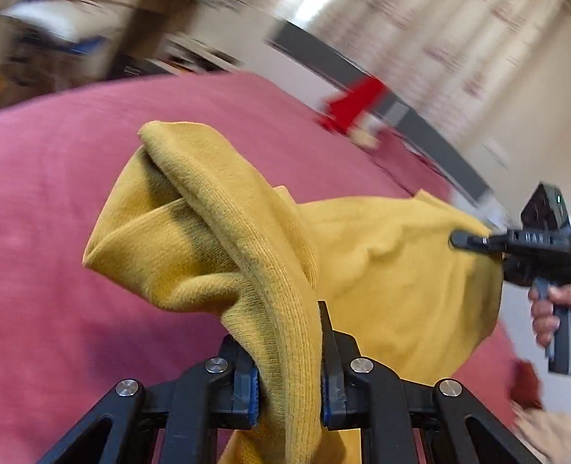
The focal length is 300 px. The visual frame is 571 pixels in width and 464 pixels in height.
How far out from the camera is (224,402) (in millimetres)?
72

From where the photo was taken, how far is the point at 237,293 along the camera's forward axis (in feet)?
0.327

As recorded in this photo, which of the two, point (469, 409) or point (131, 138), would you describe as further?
point (131, 138)

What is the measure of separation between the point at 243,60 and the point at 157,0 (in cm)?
71.5

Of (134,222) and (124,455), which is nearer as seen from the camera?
(124,455)

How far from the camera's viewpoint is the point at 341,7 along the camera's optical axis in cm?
140.8

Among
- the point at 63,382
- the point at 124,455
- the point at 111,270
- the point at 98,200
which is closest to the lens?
the point at 124,455

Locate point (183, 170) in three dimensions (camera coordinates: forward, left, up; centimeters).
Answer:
(10.1, 3.6, 2.2)

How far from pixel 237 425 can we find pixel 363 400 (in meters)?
0.035

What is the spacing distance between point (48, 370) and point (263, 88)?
126.5cm

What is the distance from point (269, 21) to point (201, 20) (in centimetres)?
45.4

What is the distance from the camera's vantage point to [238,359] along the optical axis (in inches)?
3.47

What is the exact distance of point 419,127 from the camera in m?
1.705

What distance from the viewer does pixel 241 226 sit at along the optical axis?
0.092m

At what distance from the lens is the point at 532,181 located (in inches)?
69.49

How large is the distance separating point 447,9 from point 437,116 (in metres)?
0.739

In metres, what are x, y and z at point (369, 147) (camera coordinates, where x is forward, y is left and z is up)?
(1.618, -0.480, 0.484)

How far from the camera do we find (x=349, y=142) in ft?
4.558

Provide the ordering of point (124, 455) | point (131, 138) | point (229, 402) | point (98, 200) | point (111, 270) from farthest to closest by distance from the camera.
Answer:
1. point (131, 138)
2. point (98, 200)
3. point (111, 270)
4. point (229, 402)
5. point (124, 455)

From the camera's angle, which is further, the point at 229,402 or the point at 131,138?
the point at 131,138

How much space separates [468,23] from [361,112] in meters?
0.993

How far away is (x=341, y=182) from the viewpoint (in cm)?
84.4

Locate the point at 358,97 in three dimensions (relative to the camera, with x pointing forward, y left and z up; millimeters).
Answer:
(1586, -422, 779)
